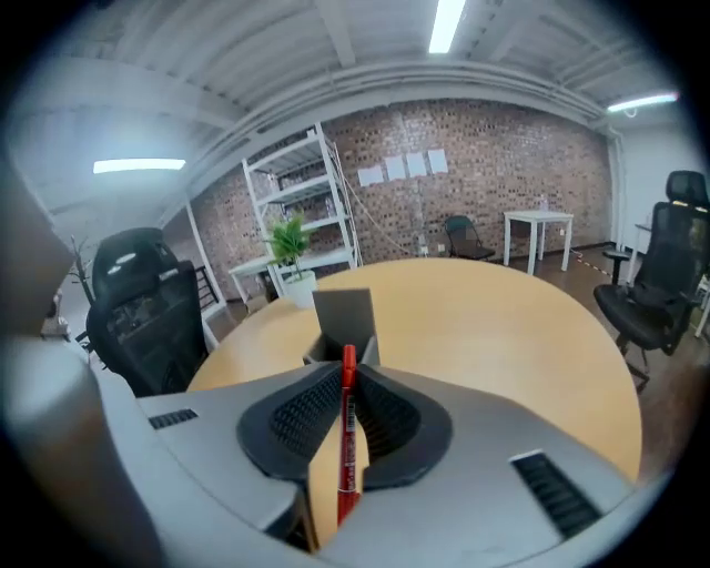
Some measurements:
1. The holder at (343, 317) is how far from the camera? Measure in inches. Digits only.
8.0
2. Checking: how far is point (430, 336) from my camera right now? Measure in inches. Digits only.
11.5
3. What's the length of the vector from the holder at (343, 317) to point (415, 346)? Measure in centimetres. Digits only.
16.4
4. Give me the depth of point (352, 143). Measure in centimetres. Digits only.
172.8
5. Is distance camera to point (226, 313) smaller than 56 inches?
No
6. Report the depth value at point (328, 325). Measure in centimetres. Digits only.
21.7
